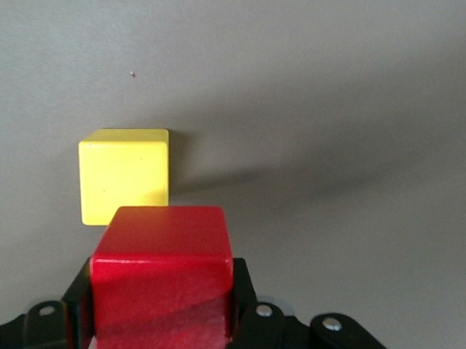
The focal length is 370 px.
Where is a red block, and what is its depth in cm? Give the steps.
Position in the image: (161, 262)
Endpoints: (92, 284), (232, 284)
Apparent size = 232 − 92 = 140 px
Physical size ≈ 5.0 cm
Depth = focal length × physical size / apparent size = 370 × 5.0 / 140 = 13.2 cm
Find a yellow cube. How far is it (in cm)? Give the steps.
Position in the image: (122, 162)
Endpoints: (80, 176), (167, 176)
Apparent size = 167 − 80 = 87 px
Physical size ≈ 5.1 cm
Depth = focal length × physical size / apparent size = 370 × 5.1 / 87 = 21.7 cm
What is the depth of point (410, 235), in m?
0.274
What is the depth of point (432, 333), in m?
0.292
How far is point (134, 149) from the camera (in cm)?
21.2
